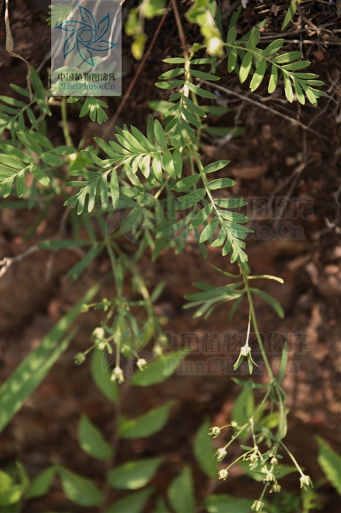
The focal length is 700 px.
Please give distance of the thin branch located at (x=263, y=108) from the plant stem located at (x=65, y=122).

~9.6 cm

